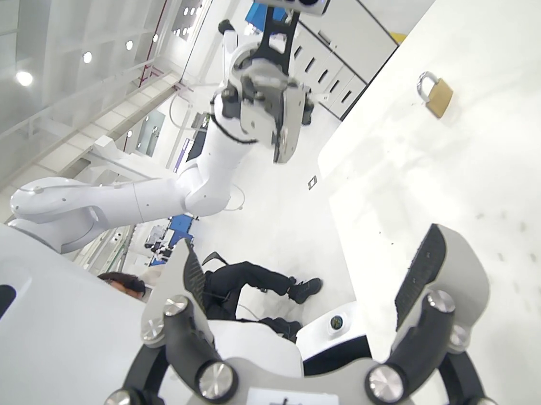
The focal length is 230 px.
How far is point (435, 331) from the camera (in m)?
0.065
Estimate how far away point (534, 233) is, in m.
0.191
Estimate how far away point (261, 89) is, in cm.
21.3
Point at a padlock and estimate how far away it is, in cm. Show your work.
Position in the image: (437, 95)
Edge pixels: (423, 103), (446, 82)
Size in the image = √((446 - 423)² + (103 - 82)²) = 31 px
Actual size ≈ 4.4 cm
Distance from the camera = focal length · actual size / size in the image = 230 · 4.4 / 31 = 32.6 cm
